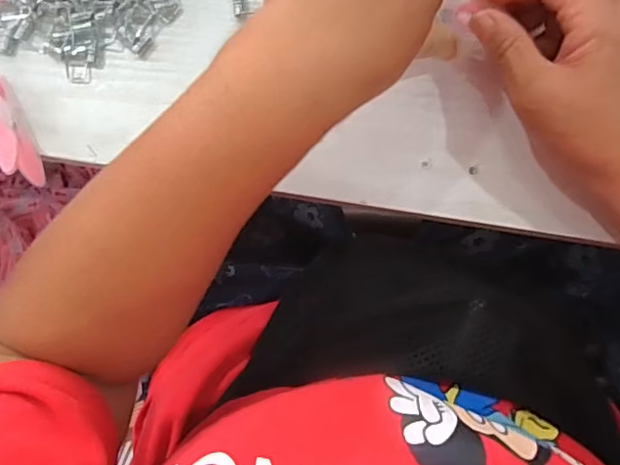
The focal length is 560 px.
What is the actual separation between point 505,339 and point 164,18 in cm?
28.4

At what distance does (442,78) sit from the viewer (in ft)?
1.098

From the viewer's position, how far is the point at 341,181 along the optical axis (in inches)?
13.10

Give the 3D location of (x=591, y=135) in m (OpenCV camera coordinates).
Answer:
(0.130, -0.046, 0.274)

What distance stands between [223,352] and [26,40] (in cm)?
25.1

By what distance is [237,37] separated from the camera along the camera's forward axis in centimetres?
23.6

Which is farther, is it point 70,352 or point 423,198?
point 423,198

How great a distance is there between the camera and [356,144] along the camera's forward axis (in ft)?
1.099

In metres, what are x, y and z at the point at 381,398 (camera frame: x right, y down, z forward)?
(0.032, 0.078, 0.268)

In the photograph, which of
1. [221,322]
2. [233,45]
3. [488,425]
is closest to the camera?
[233,45]

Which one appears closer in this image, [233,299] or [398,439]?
[398,439]

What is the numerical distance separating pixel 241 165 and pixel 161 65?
14.7 cm

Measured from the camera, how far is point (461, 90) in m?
0.335

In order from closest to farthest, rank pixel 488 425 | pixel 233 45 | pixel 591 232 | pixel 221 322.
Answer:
pixel 233 45 < pixel 488 425 < pixel 591 232 < pixel 221 322

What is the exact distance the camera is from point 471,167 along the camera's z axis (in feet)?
1.087

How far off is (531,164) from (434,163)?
0.175 feet

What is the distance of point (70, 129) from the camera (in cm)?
34.1

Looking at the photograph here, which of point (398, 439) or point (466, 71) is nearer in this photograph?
point (398, 439)

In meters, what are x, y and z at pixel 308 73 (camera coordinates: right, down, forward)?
(-0.002, -0.067, 0.235)

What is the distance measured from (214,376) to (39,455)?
7.63 inches

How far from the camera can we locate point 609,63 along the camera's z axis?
265mm

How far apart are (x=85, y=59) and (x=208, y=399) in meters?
0.242

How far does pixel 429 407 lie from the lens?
0.864 ft
